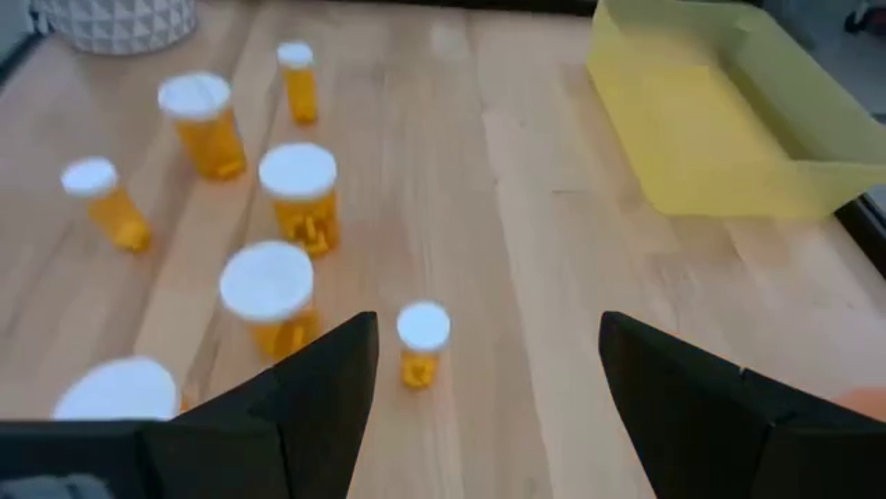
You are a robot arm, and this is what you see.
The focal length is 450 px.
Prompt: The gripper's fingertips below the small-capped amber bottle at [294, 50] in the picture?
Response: yes

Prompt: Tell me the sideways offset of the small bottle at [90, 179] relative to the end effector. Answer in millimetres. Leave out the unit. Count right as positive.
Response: -214

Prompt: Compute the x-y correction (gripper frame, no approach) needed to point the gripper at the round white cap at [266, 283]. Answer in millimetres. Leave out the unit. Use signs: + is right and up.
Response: (-98, -36)

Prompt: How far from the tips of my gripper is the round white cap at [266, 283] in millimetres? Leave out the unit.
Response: 147

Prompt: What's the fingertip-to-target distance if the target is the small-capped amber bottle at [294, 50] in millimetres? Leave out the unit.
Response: 325

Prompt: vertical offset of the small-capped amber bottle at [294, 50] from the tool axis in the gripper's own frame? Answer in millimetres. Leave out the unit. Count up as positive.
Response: 80

